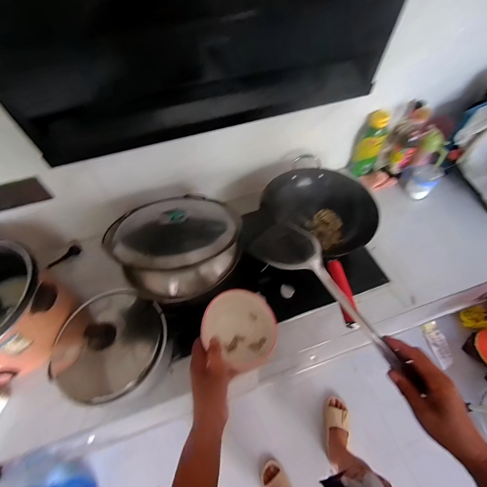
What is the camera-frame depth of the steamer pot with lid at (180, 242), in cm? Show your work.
Edges: (102, 249), (239, 249)
Physical size across the line of sight ≈ 35.8 cm
Apparent size = 239 − 102 = 137 px
Focal length ≈ 270 px
Depth = focal length × physical size / apparent size = 270 × 35.8 / 137 = 70.6 cm
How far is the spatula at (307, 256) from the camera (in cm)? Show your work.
Edges: (249, 244), (427, 389)
Physical size across the line of sight ≈ 38.0 cm
Apparent size = √((427 − 249)² + (389 − 244)²) = 230 px
Depth = focal length × physical size / apparent size = 270 × 38.0 / 230 = 44.6 cm
